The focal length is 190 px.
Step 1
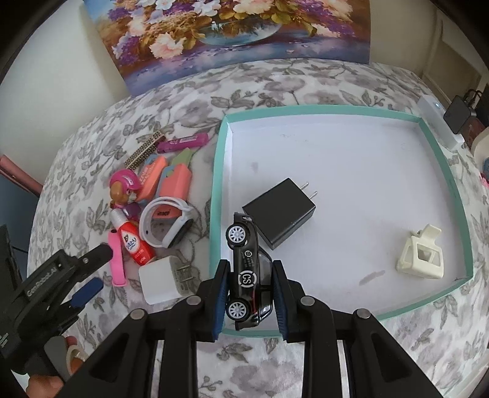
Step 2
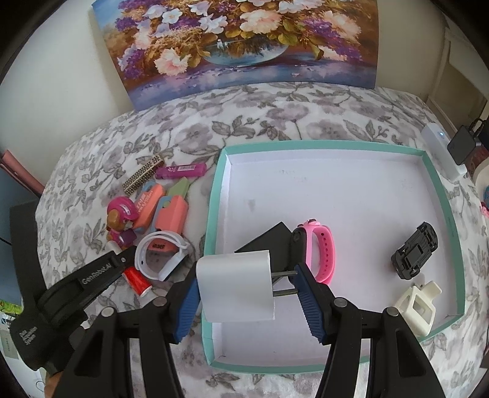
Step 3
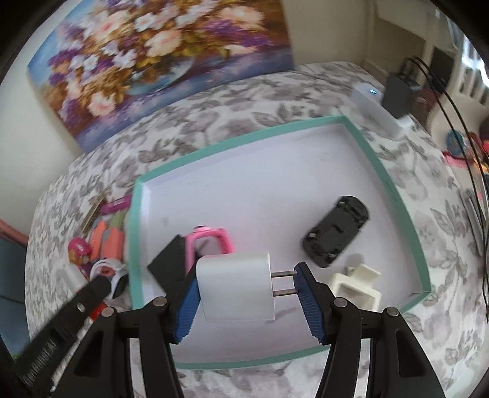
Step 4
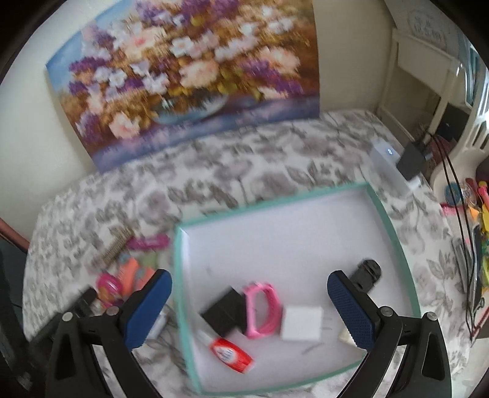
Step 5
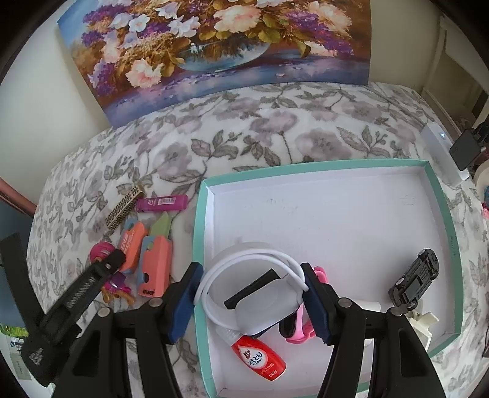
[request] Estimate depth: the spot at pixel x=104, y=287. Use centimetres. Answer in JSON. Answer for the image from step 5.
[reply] {"estimate_cm": 17.1}
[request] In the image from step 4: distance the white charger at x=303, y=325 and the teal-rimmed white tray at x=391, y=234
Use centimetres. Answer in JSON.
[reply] {"estimate_cm": 17.4}
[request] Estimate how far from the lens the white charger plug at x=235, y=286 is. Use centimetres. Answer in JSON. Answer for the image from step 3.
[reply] {"estimate_cm": 9.8}
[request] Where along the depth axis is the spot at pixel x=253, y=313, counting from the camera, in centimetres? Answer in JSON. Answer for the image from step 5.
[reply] {"estimate_cm": 9.9}
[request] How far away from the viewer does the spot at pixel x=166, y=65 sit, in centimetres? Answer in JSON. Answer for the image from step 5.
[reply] {"estimate_cm": 24.7}
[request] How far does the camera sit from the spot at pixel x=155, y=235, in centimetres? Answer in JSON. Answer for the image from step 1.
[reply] {"estimate_cm": 20.6}
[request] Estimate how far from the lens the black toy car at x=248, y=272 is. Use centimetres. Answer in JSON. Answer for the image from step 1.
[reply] {"estimate_cm": 10.3}
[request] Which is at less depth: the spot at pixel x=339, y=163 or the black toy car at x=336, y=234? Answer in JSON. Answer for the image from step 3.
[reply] {"estimate": "black toy car at x=336, y=234"}
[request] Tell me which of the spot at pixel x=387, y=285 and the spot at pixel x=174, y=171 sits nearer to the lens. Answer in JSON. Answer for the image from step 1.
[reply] {"estimate": "spot at pixel x=387, y=285"}
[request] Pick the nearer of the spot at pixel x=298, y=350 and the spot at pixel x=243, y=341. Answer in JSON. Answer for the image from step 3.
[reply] {"estimate": "spot at pixel x=298, y=350"}
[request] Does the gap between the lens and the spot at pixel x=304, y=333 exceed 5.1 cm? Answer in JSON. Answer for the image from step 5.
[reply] {"estimate": true}
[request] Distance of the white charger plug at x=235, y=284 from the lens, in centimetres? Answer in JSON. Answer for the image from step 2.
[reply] {"estimate_cm": 9.8}
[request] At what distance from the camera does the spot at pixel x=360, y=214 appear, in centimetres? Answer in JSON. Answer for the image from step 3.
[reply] {"estimate_cm": 15.3}
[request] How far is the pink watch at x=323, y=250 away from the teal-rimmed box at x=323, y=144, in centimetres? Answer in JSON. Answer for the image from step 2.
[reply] {"estimate_cm": 12.4}
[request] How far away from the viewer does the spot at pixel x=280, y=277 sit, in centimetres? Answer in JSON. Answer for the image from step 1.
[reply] {"estimate_cm": 9.9}
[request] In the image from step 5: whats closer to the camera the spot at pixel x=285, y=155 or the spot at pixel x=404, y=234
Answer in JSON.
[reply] {"estimate": "spot at pixel x=404, y=234"}
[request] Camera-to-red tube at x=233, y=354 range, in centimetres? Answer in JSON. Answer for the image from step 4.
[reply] {"estimate_cm": 17.1}
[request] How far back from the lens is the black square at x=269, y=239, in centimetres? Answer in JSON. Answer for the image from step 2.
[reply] {"estimate_cm": 16.2}
